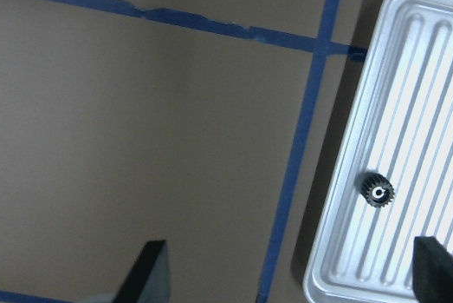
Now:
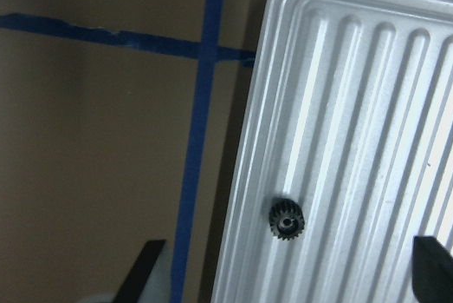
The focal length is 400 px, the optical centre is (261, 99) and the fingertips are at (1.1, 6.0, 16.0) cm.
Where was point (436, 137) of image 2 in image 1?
out of view
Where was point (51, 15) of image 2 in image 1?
[193, 11]
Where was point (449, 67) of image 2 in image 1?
out of view
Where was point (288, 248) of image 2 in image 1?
[378, 215]
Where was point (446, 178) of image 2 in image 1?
out of view
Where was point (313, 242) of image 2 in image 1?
[396, 212]
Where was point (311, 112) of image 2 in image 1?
[404, 100]
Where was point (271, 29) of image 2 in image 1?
[380, 29]
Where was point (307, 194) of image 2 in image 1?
[394, 170]
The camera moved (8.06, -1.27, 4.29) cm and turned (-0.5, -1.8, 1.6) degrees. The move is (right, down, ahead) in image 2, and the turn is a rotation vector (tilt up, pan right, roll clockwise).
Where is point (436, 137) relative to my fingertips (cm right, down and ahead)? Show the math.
Match in image 1: out of view, so can't triangulate
Estimated depth ≈ 24.2 cm
Right of the camera = (x − centre x) × depth ÷ focal length = (436 − 261) × 24.2 ÷ 400 = 10.6 cm
Down from the camera = (y − centre y) × depth ÷ focal length = (137 − 99) × 24.2 ÷ 400 = 2.3 cm
Offset = (right, down, depth) − fingertips = (10.6, 2.3, 24.2) − (1.1, 6.0, 16.0) = (9.5, -3.7, 8.2) cm
Would the fingertips close on that exact spot? no
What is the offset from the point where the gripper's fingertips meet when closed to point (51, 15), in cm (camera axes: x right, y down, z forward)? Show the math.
Match in image 1: (193, 11)
Lens distortion: small
Corrected for the turn = (193, 11) rotated by (0.5, 1.8, -1.6) degrees = (203, 10)
Disparity in x = 203 − 51 = 152 px
Pixels from centre = 203 − 261 = -58 px
Depth = (focal length × move right − pixels from centre × move ahead) ÷ disparity = (400 × 8.06 − (-58) × 4.29) ÷ 152 = (3224 − (-248.82)) ÷ 152 = 3472.82 ÷ 152 = 22.8 cm
Right of the camera = (x − centre x) × depth ÷ focal length = (51 − 261) × 22.8 ÷ 400 = -12.0 cm
Down from the camera = (y − centre y) × depth ÷ focal length = (15 − 99) × 22.8 ÷ 400 = -4.8 cm
Offset = (right, down, depth) − fingertips = (-12.0, -4.8, 22.8) − (1.1, 6.0, 16.0) = (-13.1, -10.8, 6.8) cm
Would the fingertips close on that exact spot? no
